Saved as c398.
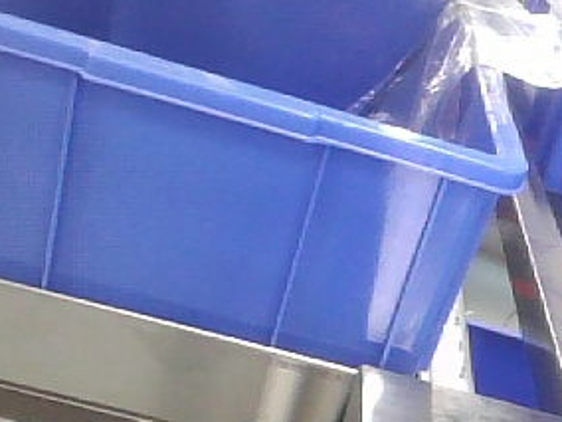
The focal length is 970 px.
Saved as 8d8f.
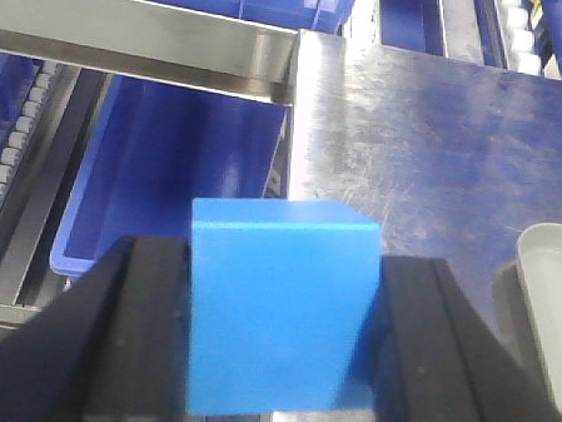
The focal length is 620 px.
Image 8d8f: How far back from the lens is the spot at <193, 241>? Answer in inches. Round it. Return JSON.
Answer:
{"result_in": 4}
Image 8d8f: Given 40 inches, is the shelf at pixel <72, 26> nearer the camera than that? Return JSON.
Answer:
{"result": true}
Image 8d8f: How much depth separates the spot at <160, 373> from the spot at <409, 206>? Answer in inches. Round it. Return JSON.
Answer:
{"result_in": 13}
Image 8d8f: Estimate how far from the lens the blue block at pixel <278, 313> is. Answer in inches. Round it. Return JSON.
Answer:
{"result_in": 4}
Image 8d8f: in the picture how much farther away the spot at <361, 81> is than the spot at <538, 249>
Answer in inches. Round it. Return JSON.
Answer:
{"result_in": 4}
